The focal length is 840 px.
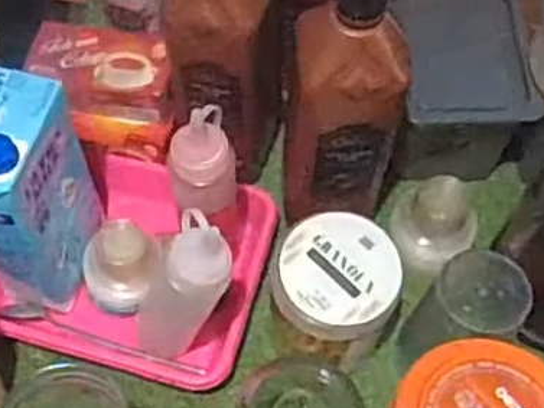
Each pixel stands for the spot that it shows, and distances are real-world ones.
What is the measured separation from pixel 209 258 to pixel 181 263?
0.062 ft

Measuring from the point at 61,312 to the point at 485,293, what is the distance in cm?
33.5

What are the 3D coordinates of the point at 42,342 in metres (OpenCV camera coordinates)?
(-0.181, 0.110, 0.652)

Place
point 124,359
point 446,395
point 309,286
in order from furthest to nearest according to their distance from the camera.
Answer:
point 124,359
point 309,286
point 446,395

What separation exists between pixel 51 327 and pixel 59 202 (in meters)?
0.116

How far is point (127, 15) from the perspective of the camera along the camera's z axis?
70.0cm

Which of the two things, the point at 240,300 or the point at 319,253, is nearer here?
the point at 319,253

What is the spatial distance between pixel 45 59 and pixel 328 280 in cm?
30.6

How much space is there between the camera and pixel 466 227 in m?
0.690

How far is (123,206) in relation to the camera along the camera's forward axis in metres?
0.742

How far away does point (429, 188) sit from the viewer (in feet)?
2.168

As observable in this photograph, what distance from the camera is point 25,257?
0.601 meters

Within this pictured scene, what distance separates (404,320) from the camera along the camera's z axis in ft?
2.263

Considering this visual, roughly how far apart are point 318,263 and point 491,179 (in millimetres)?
255

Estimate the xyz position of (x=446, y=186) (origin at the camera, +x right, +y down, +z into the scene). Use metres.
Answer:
(0.132, -0.013, 0.665)

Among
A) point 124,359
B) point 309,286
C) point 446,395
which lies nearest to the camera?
point 446,395

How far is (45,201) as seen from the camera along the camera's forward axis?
595mm

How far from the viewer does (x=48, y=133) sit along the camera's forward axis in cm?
56.0

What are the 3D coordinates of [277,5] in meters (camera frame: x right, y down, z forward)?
(0.004, -0.154, 0.658)

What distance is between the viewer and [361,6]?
1.727ft

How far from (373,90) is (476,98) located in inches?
7.96

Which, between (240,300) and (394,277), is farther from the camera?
(240,300)

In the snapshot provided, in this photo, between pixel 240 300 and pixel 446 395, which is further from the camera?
pixel 240 300
